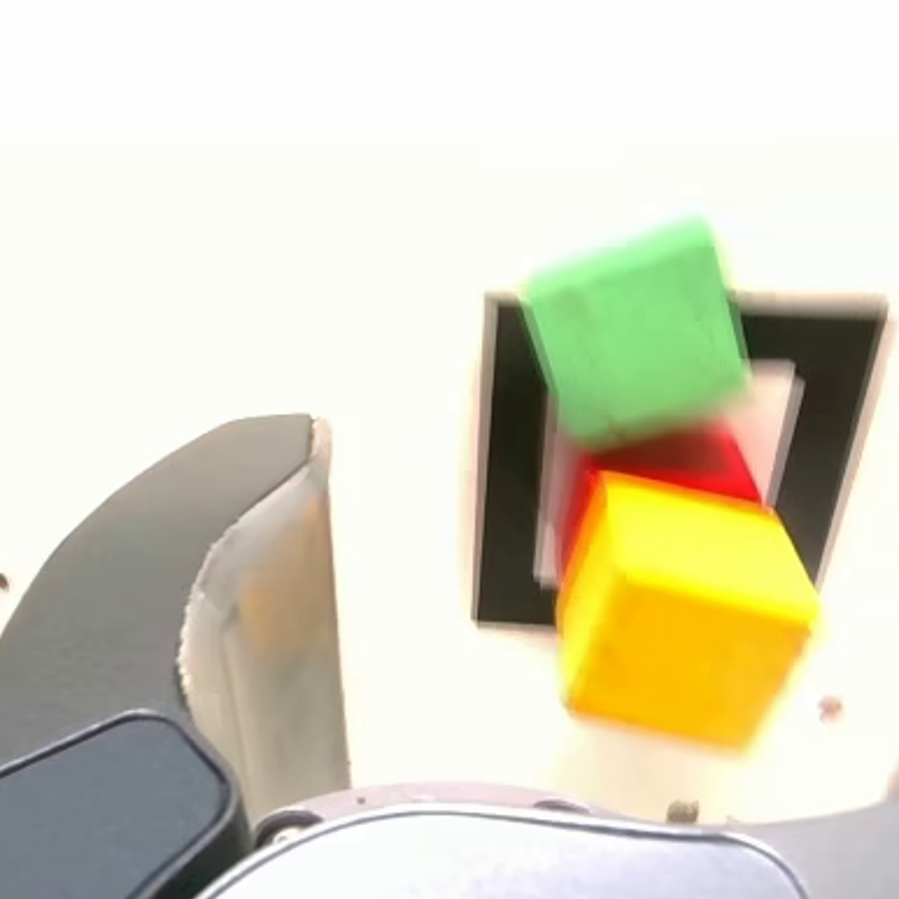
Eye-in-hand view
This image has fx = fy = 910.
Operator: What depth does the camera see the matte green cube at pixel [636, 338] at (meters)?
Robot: Approximately 0.199 meters
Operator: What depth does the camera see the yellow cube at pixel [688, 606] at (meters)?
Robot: Approximately 0.181 meters
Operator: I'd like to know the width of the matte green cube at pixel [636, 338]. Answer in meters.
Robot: Approximately 0.041 meters
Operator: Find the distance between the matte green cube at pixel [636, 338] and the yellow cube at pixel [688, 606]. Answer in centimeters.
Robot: Approximately 6.0 centimeters
